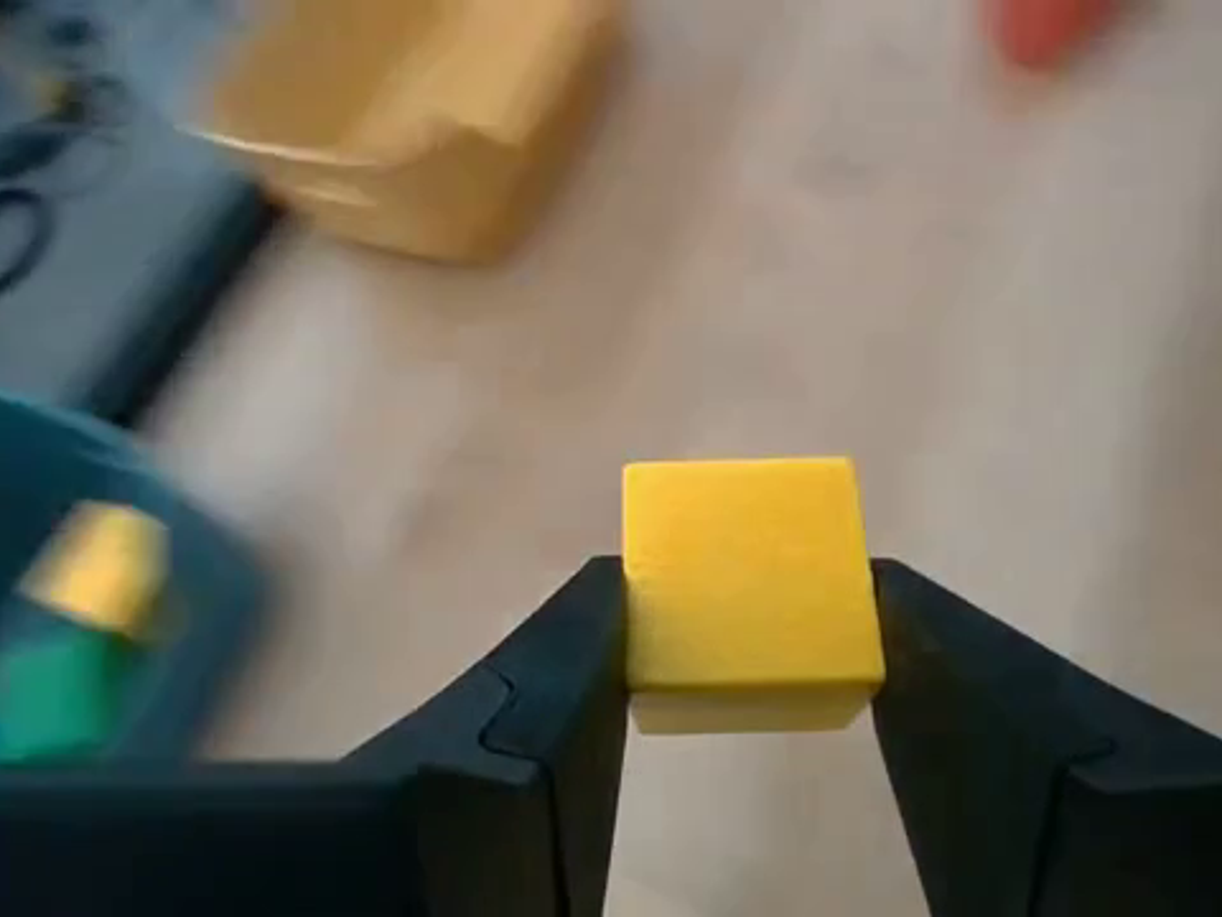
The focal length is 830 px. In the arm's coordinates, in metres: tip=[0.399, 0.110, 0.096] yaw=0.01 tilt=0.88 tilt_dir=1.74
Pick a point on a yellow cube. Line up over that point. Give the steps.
Yellow cube: at (749, 574)
Going straight down, the gripper lands at: (744, 610)
Gap right in the picture ≈ 0.002 m
Gap up in the picture ≈ 0.000 m
Picture right, in the arm's axes = (cos(yaw), sin(yaw)) = (cos(0.01), sin(0.01)) = (1.000, 0.010)
Picture up, in the arm's axes = (-sin(yaw), cos(yaw)) = (-0.010, 1.000)
Move = gap right × picture right + gap up × picture up = 0.002 × (1.000, 0.010) + 0.000 × (-0.010, 1.000) = (0.002, 0.000) m
Target = tip + move = (0.399, 0.110) + (0.002, 0.000) = (0.401, 0.110) m
Length of the move = √(0.002² + 0.000²) = 0.002 m
Lined up before moving (within 0.02 m)? 0.002 < 0.02, so yes
